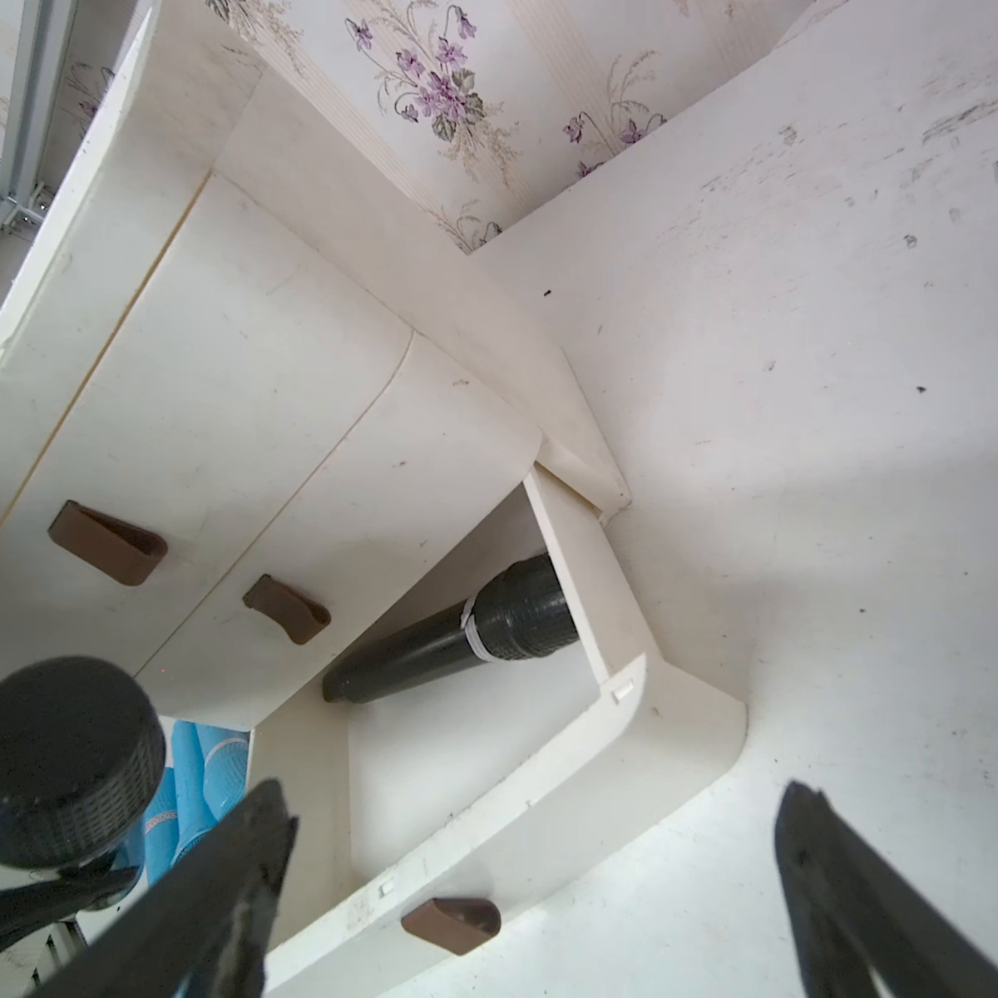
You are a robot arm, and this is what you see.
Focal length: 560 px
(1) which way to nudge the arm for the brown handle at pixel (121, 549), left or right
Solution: left
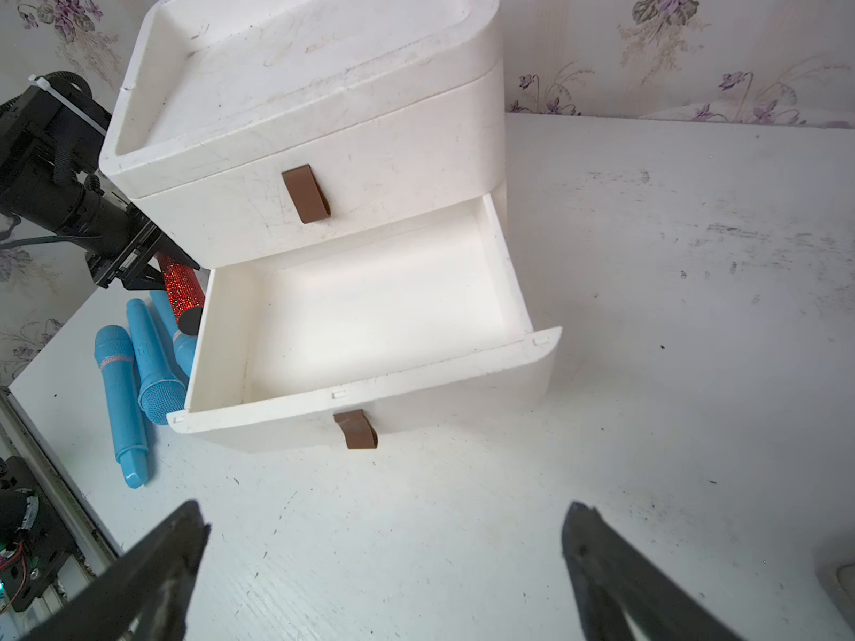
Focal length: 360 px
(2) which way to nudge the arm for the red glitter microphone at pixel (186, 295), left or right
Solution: left
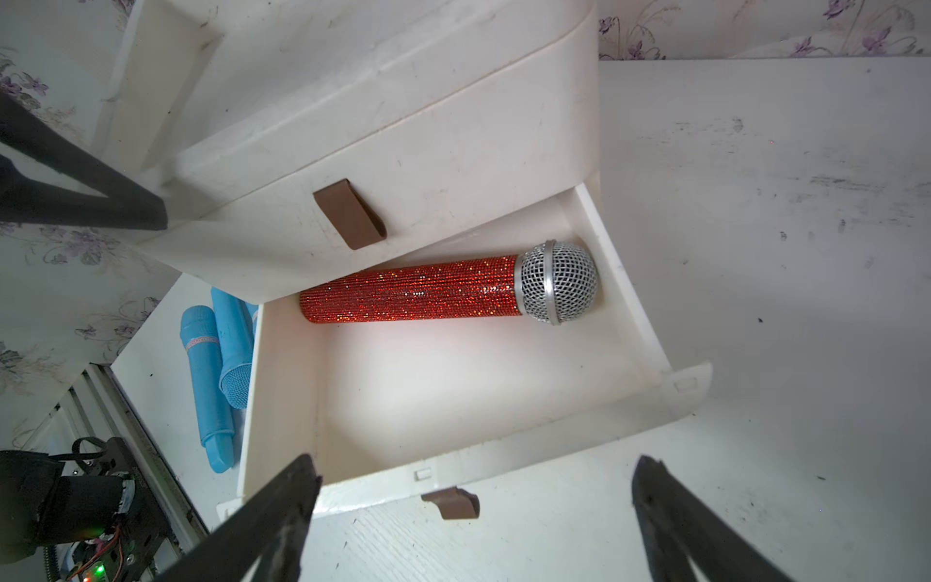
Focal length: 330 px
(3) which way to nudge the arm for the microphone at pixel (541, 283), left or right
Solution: right
